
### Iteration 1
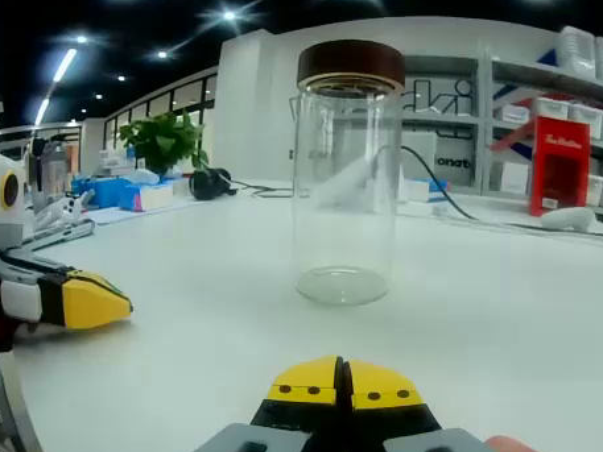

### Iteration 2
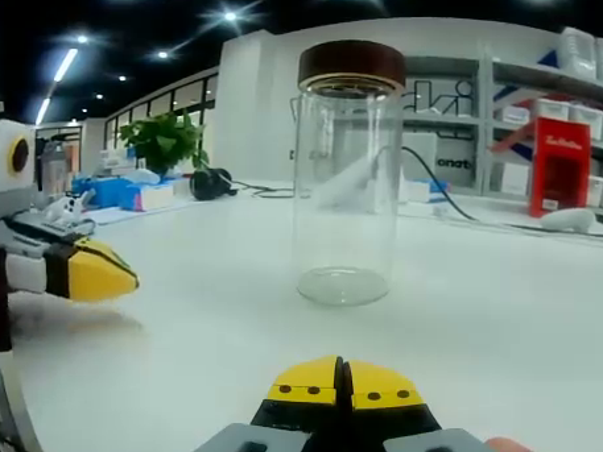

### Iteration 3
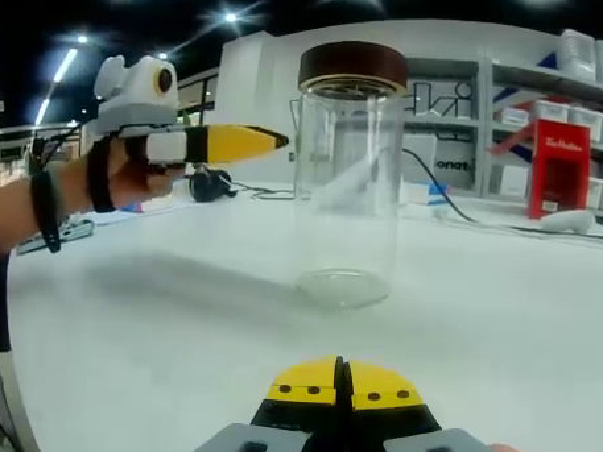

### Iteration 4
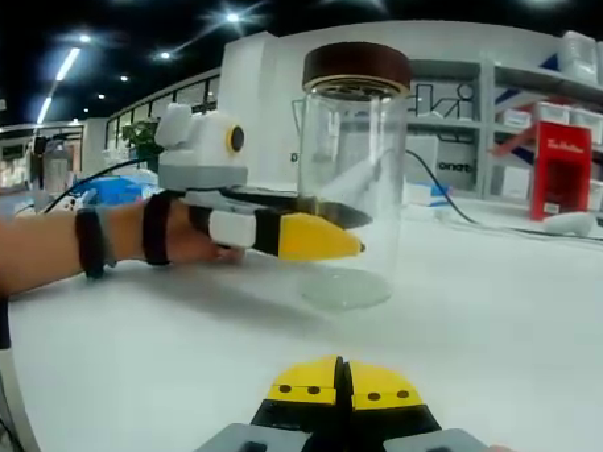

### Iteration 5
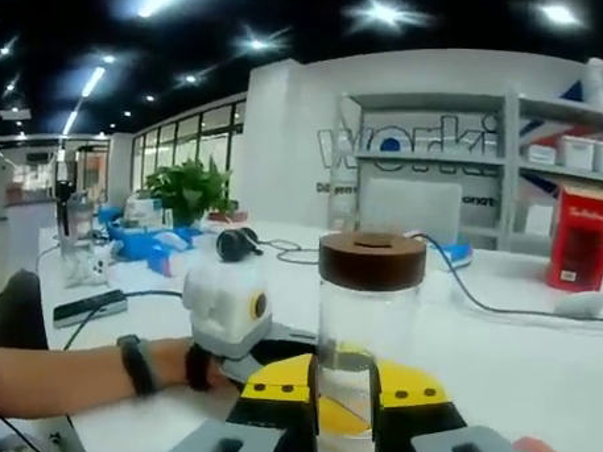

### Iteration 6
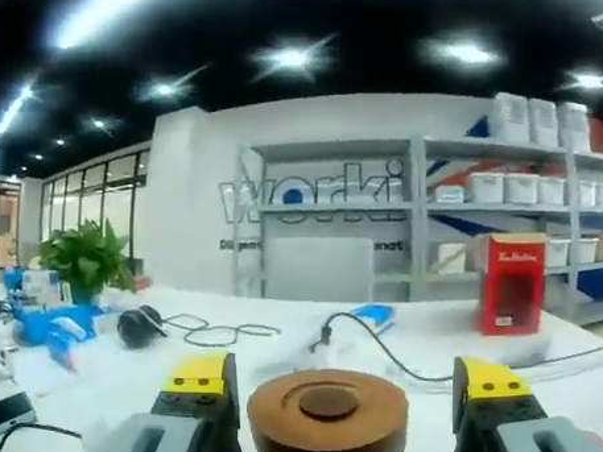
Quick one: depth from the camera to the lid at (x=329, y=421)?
0.102 m.
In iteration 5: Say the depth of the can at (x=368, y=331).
0.178 m.
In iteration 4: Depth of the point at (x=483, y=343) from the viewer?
0.127 m.
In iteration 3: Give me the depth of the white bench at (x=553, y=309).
0.142 m.
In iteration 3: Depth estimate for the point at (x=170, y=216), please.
0.515 m.
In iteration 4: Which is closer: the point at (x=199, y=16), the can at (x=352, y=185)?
The can at (x=352, y=185).
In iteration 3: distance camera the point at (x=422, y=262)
0.267 m.
